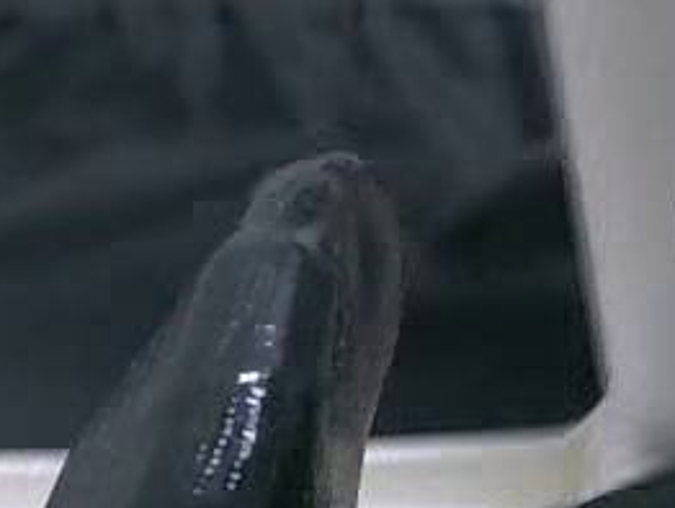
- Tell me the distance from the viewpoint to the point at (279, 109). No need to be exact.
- Roughly 0.39 m
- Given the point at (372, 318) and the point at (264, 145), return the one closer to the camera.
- The point at (372, 318)
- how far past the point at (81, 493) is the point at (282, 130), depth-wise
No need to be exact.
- Roughly 0.32 m
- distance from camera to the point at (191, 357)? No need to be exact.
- Roughly 0.07 m
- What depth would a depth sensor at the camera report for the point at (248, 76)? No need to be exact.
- Roughly 0.41 m
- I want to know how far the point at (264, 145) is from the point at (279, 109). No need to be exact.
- Roughly 0.02 m
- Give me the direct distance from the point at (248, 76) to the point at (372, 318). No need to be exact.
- Roughly 0.34 m
